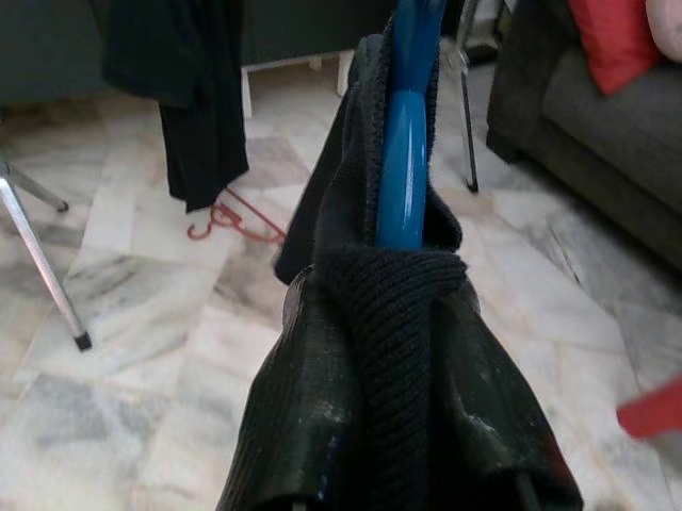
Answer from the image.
> How far off is the black knit garment at (393, 352) from whoever took this picture?
[A] 3.9 in [B] 2.2 in
[B] 2.2 in
> The surface at (140, 177) vs the surface at (329, 279), which is nearer the lens?
[A] the surface at (329, 279) [B] the surface at (140, 177)
[A] the surface at (329, 279)
> How far is the surface at (104, 335) from me, looking through this camera?
[A] 63.8 in [B] 124.3 in [C] 16.8 in [D] 32.8 in
[D] 32.8 in
> Distance of the surface at (44, 349) from camera < 10 in?
[A] No [B] Yes
[A] No
